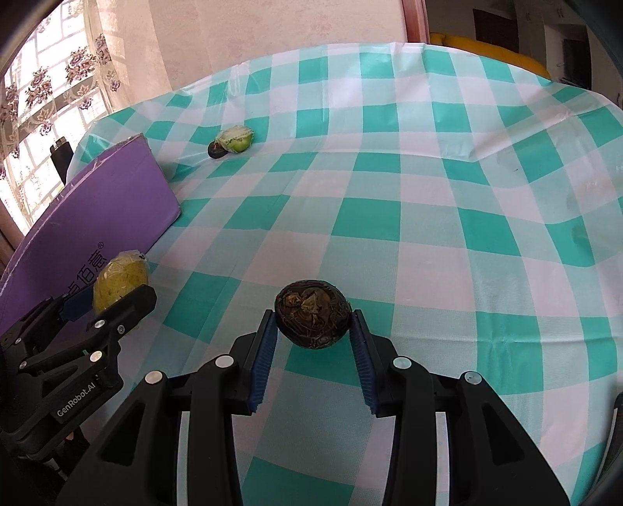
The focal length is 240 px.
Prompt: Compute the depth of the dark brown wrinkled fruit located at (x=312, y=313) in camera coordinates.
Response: The dark brown wrinkled fruit located at (x=312, y=313) sits about 107 millimeters away.

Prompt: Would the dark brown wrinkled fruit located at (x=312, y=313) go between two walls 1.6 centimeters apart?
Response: no

